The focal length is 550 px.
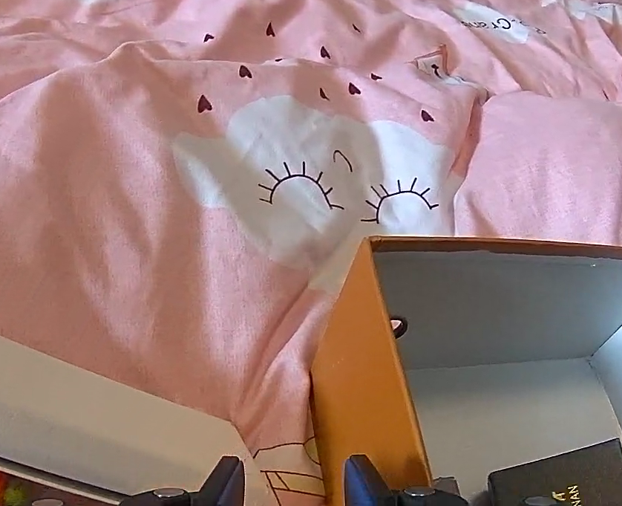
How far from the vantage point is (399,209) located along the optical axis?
0.39 metres

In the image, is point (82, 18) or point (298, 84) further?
point (82, 18)

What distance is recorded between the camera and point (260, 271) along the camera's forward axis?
30.5 cm

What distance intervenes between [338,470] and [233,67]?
0.29m

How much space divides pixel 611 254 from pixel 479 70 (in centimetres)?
37.0

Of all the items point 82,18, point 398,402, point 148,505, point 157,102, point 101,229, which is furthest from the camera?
point 82,18

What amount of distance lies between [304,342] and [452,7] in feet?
2.01

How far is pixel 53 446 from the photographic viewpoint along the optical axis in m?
0.18

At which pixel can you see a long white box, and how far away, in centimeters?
(55, 414), 18.4 centimeters

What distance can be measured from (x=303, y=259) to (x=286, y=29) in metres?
0.29

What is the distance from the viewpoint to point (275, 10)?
0.51 metres

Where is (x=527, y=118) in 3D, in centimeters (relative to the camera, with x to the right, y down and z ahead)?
(18.3, -11.9, 44.6)

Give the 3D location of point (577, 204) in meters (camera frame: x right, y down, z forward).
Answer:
(0.195, -0.041, 0.380)

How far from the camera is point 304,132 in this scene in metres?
0.38

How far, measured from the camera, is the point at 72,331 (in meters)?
0.24

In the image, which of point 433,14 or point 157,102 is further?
point 433,14

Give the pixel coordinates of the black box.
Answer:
(563, 489)

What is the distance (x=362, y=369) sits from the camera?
0.21 metres

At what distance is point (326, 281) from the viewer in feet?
1.09
